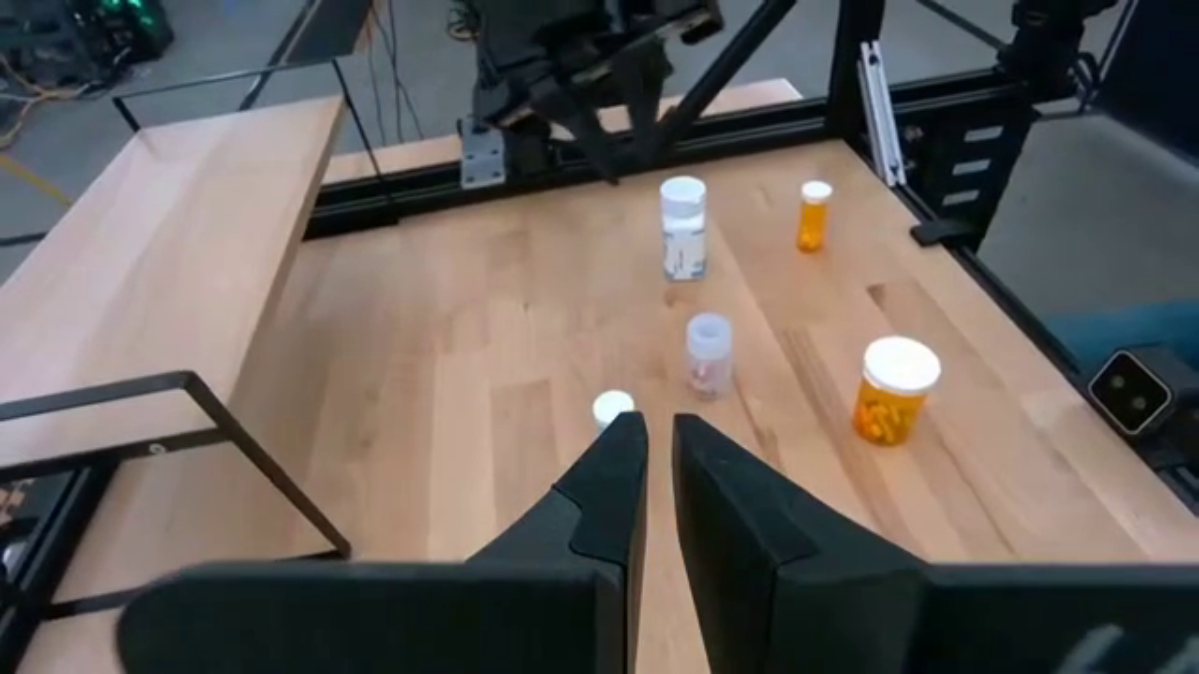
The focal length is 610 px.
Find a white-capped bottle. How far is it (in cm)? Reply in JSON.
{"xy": [684, 190], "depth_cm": 51.0}
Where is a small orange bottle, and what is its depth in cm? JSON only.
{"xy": [817, 190], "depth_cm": 52.7}
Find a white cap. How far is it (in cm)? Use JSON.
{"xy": [902, 364], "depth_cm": 37.7}
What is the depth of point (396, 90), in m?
2.899
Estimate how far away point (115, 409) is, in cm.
30.8
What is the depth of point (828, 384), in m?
0.454
